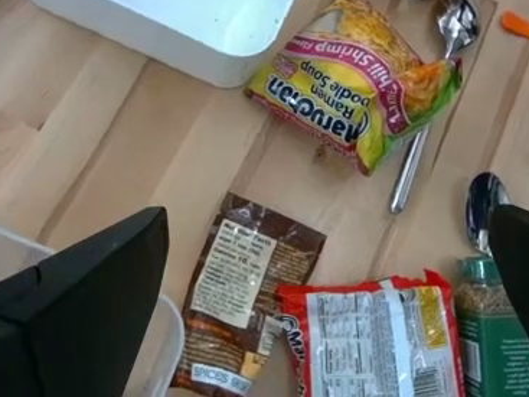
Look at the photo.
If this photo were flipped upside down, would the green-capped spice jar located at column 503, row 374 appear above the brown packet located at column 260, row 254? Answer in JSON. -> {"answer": "yes"}
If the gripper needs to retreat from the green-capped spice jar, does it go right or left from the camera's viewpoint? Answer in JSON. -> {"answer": "left"}
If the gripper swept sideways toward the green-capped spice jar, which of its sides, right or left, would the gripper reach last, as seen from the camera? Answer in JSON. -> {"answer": "right"}
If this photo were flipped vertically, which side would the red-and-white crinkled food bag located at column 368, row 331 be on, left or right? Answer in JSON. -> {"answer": "right"}
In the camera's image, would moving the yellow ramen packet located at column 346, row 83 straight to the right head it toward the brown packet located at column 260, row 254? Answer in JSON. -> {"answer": "no"}
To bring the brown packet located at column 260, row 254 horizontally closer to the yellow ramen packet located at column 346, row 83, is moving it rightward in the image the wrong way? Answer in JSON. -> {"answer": "no"}
